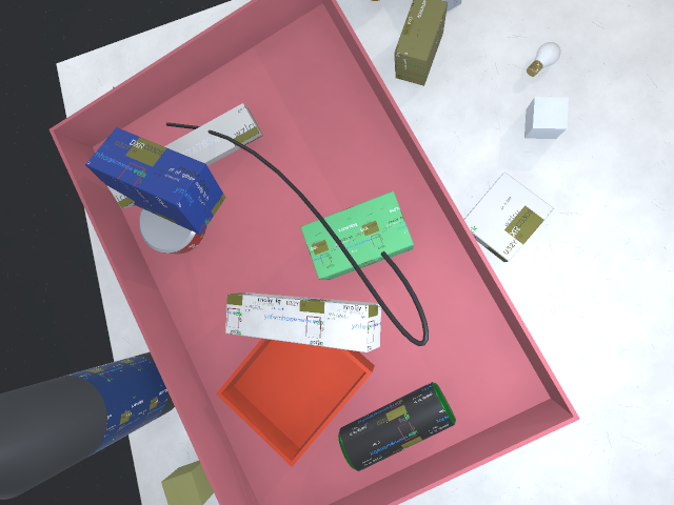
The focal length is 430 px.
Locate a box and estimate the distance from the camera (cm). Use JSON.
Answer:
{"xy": [419, 40], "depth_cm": 50.7}

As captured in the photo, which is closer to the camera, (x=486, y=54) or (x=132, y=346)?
(x=486, y=54)

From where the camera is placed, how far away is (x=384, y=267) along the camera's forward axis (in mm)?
561

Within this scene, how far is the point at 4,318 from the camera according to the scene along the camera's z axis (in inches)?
53.39

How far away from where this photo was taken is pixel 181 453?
1.940 ft

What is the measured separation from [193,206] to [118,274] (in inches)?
5.33

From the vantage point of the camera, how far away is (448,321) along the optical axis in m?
0.544

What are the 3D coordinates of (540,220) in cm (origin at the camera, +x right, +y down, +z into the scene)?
(23.9, -3.8, 51.1)

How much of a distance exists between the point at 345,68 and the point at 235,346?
0.403 m

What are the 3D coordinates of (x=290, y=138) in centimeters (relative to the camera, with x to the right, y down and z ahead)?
(-6.4, -15.6, 59.2)

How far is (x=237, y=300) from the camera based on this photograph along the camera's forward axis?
521mm

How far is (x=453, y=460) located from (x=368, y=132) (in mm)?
415

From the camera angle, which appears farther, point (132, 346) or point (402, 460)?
point (132, 346)

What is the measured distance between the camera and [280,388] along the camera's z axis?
1.868 ft

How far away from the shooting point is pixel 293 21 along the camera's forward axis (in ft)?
1.973

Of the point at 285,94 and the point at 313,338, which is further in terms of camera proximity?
the point at 285,94

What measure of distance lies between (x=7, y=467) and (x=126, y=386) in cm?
14.4

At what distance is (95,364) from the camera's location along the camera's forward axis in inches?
51.10

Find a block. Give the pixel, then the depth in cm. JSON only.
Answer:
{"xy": [546, 118], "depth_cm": 50.8}
